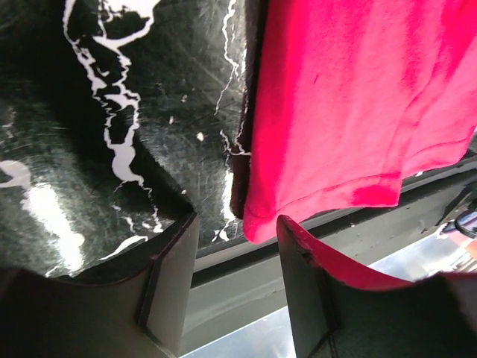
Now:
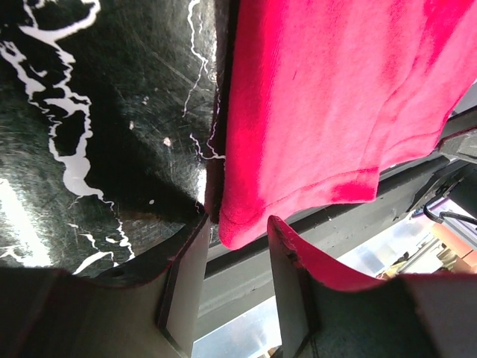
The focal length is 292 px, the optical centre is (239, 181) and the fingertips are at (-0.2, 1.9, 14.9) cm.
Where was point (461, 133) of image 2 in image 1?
out of view
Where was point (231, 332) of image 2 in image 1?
[251, 336]
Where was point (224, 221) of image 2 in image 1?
[248, 215]
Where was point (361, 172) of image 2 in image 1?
[382, 177]
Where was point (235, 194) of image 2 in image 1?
[258, 188]
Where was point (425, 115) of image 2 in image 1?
[450, 123]
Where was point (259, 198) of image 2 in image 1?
[281, 194]
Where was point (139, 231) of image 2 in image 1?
[171, 219]
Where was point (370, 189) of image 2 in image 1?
[392, 193]
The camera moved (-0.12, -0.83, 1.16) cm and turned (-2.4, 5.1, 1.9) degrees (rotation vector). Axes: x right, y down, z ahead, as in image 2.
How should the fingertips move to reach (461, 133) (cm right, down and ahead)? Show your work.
Match in image 1: out of view, so can't triangulate
Depth ≈ 21.6 cm
Right of the camera ≈ 16.7 cm
Down from the camera ≈ -3.6 cm
Offset = (right, down, depth) - fingertips = (16.7, -3.6, 21.6) - (-0.2, 1.9, 14.9) = (16.9, -5.5, 6.7) cm
Between the fingers? no
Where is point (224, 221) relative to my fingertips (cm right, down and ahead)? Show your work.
Match in image 1: (248, 215)
Lens distortion: small
Without the rotation = (248, 215) rotated by (2.4, -5.1, -1.9) degrees = (223, 203)
Shift in y = 203 - 221 = -18 px
Pixels from centre = 203 - 181 = 22 px
Depth = (focal length * move down - pixels from centre * move ahead) / shift = (292 * (-0.83) - 22 * 1.16) / (-18) = (-242.36 - 25.52) / (-18) = -267.88 / (-18) = 14.9 cm
Right of the camera = (x - centre x) * depth / focal length = (224 - 239) * 14.9 / 292 = -0.8 cm
Down from the camera = (y - centre y) * depth / focal length = (221 - 181) * 14.9 / 292 = 2.0 cm
Offset = (right, down, depth) - fingertips = (-0.8, 2.0, 14.9) - (-0.2, 1.9, 14.9) = (-0.6, 0.1, 0.0) cm
Between the fingers? yes
